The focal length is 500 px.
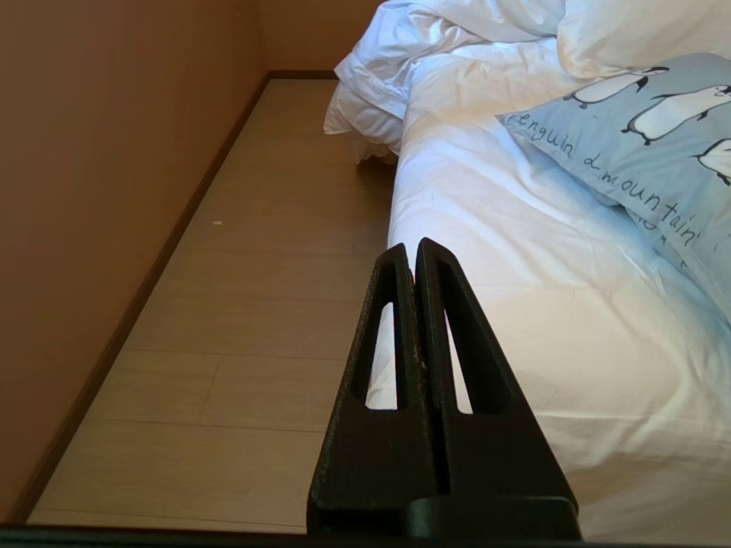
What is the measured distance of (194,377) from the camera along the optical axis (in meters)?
1.18

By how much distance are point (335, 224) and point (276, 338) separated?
19.57 inches

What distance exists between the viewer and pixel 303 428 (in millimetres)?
1076

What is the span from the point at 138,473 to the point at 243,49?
179.4 cm

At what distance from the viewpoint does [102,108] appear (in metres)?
1.17

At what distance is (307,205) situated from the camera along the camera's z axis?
1694 millimetres

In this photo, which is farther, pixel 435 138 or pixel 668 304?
pixel 435 138

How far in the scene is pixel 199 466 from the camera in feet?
3.33

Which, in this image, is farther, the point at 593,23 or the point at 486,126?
the point at 593,23

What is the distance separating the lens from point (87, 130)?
111.4cm

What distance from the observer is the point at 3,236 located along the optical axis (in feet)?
2.91

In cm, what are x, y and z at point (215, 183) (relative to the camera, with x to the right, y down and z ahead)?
(-55.0, -33.2, 180.4)

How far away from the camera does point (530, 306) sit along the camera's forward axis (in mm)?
538

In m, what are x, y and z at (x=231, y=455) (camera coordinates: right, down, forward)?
(-0.283, 0.384, 1.029)

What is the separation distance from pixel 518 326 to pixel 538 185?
277mm

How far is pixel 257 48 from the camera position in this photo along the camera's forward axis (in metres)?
2.36

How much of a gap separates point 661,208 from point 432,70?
0.67m

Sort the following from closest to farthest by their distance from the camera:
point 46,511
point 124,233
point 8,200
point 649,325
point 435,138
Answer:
point 649,325
point 435,138
point 8,200
point 46,511
point 124,233

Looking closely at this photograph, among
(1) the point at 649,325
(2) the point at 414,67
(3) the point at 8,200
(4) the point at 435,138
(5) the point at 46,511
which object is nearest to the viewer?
(1) the point at 649,325

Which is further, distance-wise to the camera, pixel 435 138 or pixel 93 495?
pixel 93 495

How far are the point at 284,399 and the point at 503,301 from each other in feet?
2.38

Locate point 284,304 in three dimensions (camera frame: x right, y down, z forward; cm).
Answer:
(-22.2, 8.3, 135.5)

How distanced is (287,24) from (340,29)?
263 mm
